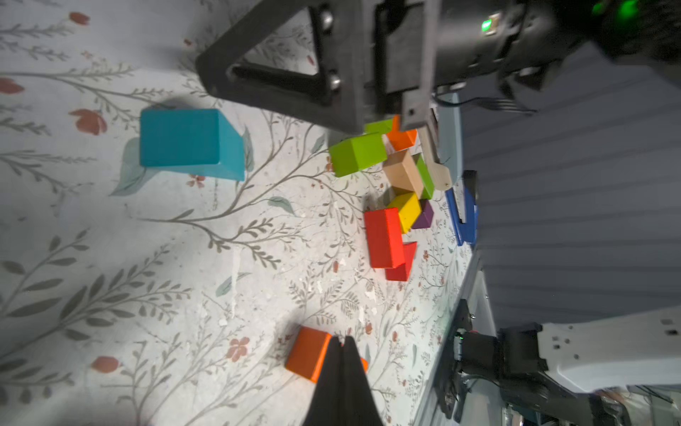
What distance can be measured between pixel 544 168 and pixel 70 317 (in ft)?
2.304

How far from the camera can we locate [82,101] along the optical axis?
11.1 cm

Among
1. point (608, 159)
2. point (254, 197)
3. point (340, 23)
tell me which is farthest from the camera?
point (608, 159)

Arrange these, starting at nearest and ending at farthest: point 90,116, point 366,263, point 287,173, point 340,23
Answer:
point 340,23 → point 90,116 → point 287,173 → point 366,263

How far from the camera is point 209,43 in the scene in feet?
0.526

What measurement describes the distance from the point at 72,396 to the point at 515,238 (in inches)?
28.78

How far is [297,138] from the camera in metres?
0.211

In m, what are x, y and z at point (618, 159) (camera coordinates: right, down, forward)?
(0.519, -0.093, 0.444)

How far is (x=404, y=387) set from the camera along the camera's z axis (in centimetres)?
29.3

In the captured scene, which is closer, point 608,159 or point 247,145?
point 247,145

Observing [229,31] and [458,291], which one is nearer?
[229,31]

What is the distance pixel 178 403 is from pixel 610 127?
70.3 cm

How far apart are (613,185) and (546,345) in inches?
14.07

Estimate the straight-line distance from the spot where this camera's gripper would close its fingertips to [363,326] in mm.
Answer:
165

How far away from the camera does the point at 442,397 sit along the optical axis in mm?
356

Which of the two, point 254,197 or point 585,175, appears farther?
point 585,175

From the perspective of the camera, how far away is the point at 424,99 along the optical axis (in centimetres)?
10.7

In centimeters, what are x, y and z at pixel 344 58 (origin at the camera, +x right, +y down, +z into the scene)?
(0.2, -6.0, 9.9)

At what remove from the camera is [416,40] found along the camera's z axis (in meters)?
0.092

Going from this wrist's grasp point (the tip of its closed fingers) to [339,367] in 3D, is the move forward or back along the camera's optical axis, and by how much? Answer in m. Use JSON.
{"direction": "back", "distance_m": 0.019}

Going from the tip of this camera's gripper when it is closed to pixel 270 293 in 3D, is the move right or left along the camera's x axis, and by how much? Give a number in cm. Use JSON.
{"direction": "left", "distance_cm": 5.0}

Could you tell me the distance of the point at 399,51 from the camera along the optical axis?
0.308 ft

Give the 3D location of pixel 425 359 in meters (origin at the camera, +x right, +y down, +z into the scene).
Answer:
(0.122, 0.198, 0.343)

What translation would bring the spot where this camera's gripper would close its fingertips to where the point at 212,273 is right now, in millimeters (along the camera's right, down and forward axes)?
(-78, -16, 50)

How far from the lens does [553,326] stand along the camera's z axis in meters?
0.329

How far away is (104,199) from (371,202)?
23.0 centimetres

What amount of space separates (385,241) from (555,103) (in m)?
0.492
